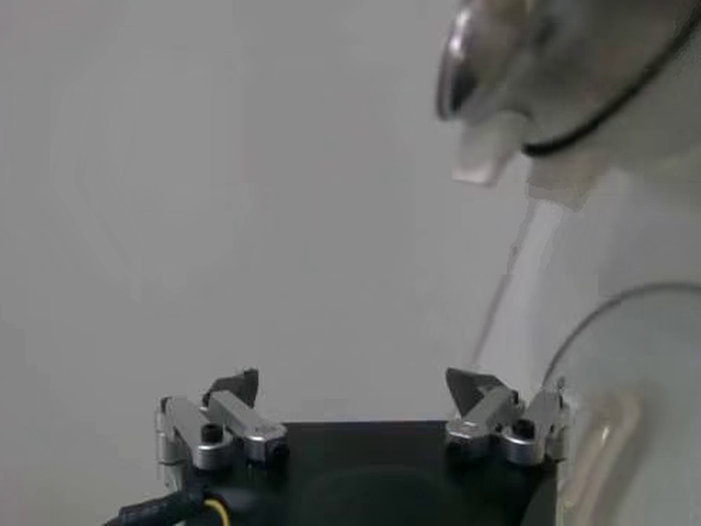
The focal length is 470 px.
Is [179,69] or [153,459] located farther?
[153,459]

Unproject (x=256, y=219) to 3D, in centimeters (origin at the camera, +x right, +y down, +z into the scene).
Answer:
(-13.3, -6.1, 65.5)

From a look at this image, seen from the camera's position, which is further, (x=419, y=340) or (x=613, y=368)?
(x=419, y=340)

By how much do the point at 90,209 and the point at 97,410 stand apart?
12.12 inches

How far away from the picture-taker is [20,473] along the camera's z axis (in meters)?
0.71

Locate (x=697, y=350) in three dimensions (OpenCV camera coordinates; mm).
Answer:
(245, 62, 339)

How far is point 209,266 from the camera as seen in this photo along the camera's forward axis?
663mm

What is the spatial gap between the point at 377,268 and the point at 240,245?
198 millimetres

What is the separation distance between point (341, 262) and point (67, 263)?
395 millimetres

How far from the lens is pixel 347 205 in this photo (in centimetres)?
65.7

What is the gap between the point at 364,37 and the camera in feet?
2.04

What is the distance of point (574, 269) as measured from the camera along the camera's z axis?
518mm

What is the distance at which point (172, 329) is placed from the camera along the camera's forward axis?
67.7 centimetres

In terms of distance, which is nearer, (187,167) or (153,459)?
(187,167)

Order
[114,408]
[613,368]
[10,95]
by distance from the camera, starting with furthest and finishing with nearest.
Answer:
[114,408], [10,95], [613,368]

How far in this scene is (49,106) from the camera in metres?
0.61

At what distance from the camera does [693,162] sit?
0.940 ft

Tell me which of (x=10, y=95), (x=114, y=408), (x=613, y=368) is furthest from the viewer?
(x=114, y=408)

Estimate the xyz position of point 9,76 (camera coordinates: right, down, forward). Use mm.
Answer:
(-461, -251, 607)

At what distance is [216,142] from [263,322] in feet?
0.86

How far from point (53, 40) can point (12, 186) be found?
20.6cm

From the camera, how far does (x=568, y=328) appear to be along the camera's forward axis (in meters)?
0.50

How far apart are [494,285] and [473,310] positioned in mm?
48
